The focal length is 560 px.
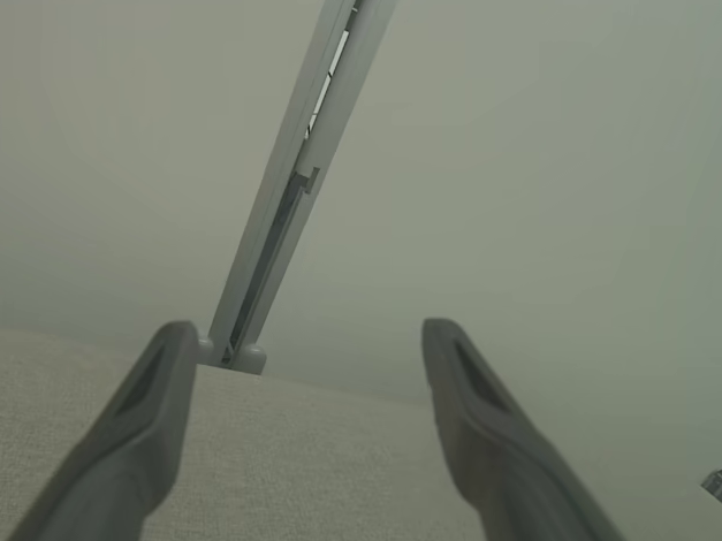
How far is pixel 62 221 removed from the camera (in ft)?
2.106

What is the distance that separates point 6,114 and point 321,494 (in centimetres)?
52.0

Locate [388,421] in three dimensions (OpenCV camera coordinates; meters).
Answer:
(0.024, 0.135, 0.501)

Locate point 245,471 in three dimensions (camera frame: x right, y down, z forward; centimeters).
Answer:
(-7.4, 13.0, 35.6)

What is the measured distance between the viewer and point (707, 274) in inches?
36.75

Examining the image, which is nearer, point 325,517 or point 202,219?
point 325,517

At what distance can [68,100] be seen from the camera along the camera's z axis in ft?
1.945

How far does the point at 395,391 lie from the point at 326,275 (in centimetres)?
23.8

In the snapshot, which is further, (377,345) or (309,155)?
(377,345)

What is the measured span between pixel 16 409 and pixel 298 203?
45.0 centimetres

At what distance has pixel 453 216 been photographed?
78.1cm

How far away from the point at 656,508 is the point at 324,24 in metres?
0.611

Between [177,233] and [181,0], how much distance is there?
25.9cm

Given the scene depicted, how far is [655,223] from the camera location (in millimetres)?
866

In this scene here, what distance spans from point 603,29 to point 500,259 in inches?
12.42

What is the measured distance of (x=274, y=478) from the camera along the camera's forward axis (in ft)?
1.179

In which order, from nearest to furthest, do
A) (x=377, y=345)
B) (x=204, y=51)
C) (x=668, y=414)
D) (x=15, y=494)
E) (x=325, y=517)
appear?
(x=15, y=494), (x=325, y=517), (x=204, y=51), (x=377, y=345), (x=668, y=414)

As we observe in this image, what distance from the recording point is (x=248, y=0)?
60.3cm

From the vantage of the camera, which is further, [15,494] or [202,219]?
[202,219]

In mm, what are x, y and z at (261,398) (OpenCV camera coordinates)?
(-81, 106, 455)

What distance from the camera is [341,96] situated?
0.680 m

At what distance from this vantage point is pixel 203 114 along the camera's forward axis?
0.638 meters

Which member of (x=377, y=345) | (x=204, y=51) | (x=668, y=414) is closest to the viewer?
(x=204, y=51)
